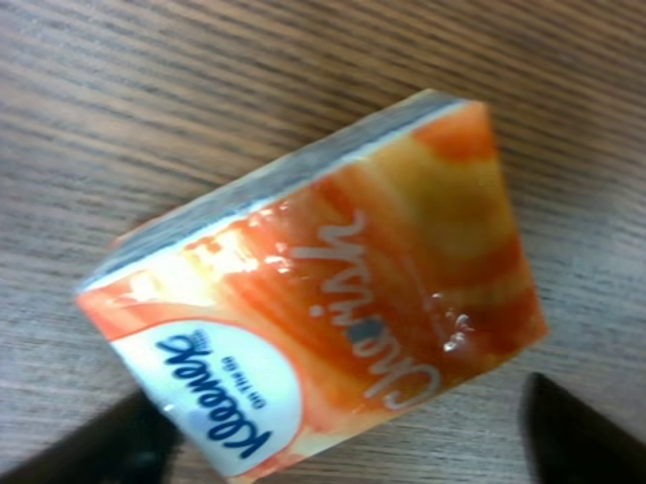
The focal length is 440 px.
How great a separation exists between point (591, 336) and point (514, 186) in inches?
2.13

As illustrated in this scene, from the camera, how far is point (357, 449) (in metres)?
0.122

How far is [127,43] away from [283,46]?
0.098 feet

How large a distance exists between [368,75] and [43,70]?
63mm

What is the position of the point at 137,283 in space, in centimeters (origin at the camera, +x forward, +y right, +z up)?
(7.0, -2.9, -0.6)

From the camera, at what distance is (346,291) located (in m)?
0.072

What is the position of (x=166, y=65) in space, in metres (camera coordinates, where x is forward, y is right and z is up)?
(0.088, -0.031, 0.035)

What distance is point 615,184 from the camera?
108mm

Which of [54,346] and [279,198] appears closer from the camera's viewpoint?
[279,198]

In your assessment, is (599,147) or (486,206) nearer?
(486,206)

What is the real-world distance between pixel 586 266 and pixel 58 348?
13.3 cm

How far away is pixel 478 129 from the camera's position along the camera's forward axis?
0.067 meters

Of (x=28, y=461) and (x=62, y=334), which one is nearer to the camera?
(x=28, y=461)

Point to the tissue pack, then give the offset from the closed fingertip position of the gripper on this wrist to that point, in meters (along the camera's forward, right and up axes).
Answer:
(327, 296), offset (-0.023, -0.005, 0.025)

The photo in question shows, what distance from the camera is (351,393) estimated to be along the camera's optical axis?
7.9 cm

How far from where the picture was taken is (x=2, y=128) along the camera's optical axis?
0.290 ft

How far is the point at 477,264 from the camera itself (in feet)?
0.241

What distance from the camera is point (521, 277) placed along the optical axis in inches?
3.01
